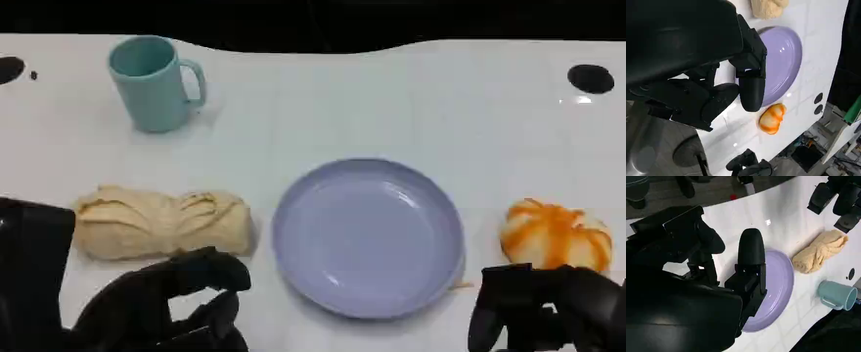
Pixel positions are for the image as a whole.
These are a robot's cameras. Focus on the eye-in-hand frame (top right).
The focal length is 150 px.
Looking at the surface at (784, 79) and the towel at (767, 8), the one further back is the surface at (784, 79).
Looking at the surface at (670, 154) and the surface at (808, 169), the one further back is the surface at (808, 169).
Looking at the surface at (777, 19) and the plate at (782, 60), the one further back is the plate at (782, 60).
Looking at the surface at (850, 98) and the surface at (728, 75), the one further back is the surface at (850, 98).
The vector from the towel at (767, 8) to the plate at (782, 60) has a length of 15.6 cm.
